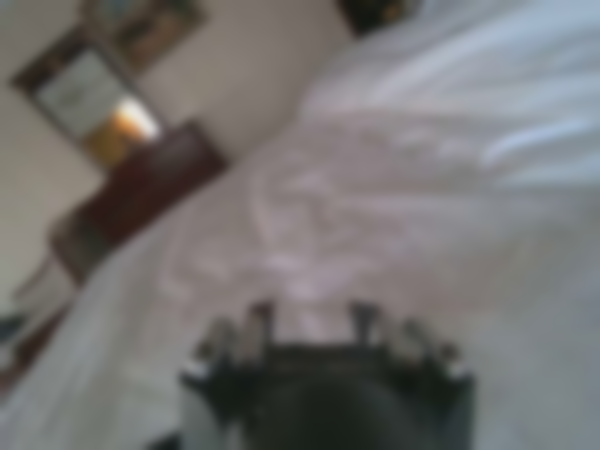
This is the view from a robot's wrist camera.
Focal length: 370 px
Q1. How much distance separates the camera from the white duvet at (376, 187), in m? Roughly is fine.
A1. Approximately 0.51 m.

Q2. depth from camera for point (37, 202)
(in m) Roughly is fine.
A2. Approximately 3.02 m.

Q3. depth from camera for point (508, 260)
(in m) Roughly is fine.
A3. Approximately 0.30 m.

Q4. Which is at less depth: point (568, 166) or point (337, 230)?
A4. Point (568, 166).

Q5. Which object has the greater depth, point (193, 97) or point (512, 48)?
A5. Point (193, 97).

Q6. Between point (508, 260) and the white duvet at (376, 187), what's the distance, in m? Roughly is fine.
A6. Approximately 0.24 m.

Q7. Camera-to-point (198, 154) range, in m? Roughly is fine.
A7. Approximately 2.75 m.

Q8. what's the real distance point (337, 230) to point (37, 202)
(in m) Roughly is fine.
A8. Approximately 3.36 m.

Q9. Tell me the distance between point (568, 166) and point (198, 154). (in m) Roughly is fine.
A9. Approximately 2.65 m.

